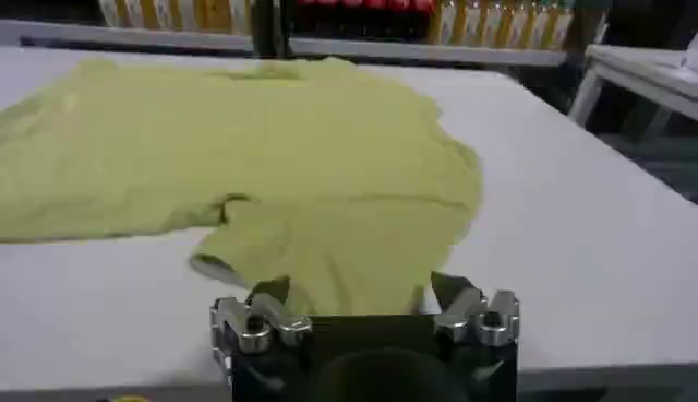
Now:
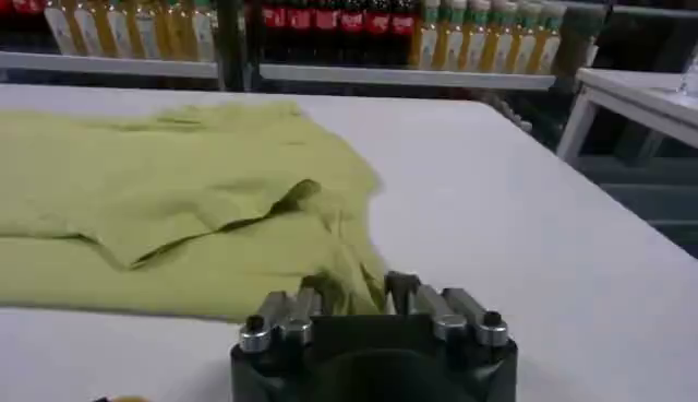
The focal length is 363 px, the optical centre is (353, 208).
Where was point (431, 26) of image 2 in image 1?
[450, 3]
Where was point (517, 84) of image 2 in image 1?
[530, 59]
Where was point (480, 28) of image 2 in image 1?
[496, 5]
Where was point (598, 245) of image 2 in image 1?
[593, 175]
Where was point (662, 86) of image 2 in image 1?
[663, 62]
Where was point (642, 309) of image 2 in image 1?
[621, 213]
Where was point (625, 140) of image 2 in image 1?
[631, 119]
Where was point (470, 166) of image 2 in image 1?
[492, 121]
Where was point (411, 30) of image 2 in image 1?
[432, 6]
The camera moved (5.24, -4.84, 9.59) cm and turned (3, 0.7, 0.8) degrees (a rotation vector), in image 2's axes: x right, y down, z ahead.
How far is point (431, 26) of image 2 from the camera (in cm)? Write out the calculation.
Same point in image 1: (450, 3)
Lens distortion: small
Corrected for the turn = (450, 3) rotated by (-3, -0.7, -0.8) degrees = (440, 27)
Disparity in x = 440 - 431 = 9 px, too small to triangulate
Estimated depth: about 101.2 cm
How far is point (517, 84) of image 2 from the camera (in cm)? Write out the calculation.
Same point in image 1: (530, 59)
Lens distortion: small
Corrected for the turn = (530, 59) rotated by (-3, -0.7, -0.8) degrees = (519, 79)
Disparity in y = 79 - 84 = -5 px, too small to triangulate
Estimated depth: about 109.4 cm
